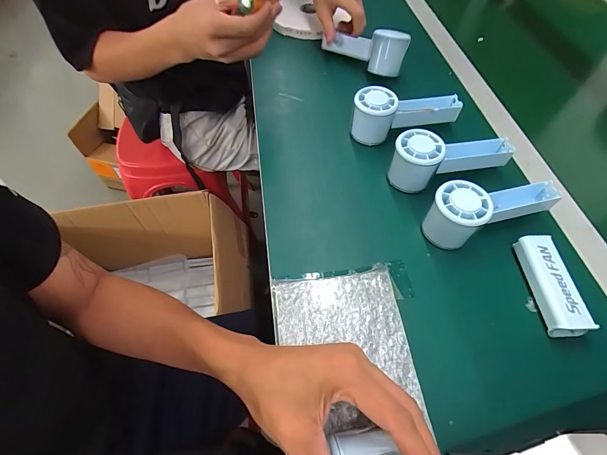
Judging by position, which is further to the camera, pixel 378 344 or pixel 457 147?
pixel 457 147

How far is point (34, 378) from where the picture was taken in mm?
342

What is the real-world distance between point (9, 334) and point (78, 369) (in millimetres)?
77

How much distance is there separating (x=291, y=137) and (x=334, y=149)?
0.239ft

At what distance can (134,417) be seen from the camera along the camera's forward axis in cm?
37.6

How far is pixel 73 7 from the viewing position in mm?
439

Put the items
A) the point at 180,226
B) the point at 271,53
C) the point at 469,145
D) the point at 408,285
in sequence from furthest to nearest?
1. the point at 180,226
2. the point at 271,53
3. the point at 469,145
4. the point at 408,285

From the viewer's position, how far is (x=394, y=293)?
34.1 cm

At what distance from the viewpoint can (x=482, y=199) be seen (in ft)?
1.11

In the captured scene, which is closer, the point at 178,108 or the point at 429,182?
the point at 429,182

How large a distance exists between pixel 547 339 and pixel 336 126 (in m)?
0.36

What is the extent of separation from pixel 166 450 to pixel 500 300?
1.411ft

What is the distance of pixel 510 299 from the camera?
344 millimetres

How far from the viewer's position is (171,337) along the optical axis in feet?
0.96

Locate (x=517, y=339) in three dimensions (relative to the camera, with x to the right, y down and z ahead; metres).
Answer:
(0.222, 0.116, 0.335)

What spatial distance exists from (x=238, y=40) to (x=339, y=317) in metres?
0.34

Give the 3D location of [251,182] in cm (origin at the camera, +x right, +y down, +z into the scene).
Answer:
(-21.9, -19.0, 137.3)

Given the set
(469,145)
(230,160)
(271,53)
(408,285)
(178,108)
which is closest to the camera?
(408,285)

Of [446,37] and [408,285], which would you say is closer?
[408,285]

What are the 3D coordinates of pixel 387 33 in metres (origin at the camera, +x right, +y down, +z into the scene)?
(0.126, -0.291, 0.485)

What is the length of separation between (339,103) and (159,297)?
1.180 feet

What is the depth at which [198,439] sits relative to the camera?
429 millimetres

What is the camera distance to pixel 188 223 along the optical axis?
85.7 centimetres
